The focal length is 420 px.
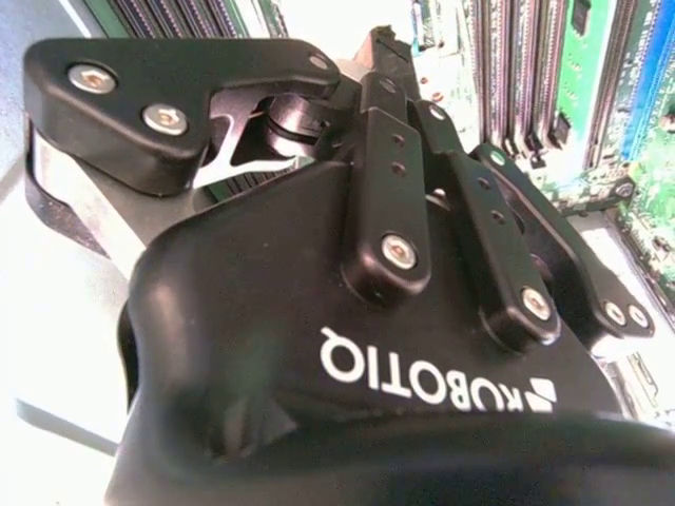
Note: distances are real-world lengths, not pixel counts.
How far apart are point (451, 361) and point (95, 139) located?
6.8 centimetres

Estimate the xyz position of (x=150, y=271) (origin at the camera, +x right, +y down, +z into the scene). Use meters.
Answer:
(-0.025, 0.003, 0.056)

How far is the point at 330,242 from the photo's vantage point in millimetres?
71

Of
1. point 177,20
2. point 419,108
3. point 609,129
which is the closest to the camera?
point 419,108

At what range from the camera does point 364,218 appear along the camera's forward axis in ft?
0.231

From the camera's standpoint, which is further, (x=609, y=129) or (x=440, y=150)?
(x=609, y=129)

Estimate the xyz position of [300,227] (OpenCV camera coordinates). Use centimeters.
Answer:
(-0.6, -0.4, 7.0)

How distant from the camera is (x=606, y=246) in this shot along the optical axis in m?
0.297

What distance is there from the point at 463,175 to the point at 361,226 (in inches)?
1.58

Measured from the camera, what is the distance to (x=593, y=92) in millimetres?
177

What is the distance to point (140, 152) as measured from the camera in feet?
0.221

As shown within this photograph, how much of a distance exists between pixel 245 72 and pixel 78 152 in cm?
3.8

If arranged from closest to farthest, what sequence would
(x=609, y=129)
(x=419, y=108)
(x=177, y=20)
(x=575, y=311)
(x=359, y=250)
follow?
(x=359, y=250) < (x=575, y=311) < (x=419, y=108) < (x=177, y=20) < (x=609, y=129)

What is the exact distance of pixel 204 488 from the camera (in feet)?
0.145

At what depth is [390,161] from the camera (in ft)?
0.284

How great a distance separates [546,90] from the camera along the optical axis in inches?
8.04

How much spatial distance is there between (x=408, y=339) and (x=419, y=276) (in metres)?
0.010

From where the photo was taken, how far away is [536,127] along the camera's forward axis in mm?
222

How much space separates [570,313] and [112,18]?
17.2 centimetres

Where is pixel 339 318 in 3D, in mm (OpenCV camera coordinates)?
(0, 10, 62)

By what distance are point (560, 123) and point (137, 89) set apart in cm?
20.8

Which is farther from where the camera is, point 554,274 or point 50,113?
point 554,274

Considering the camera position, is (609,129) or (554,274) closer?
(554,274)
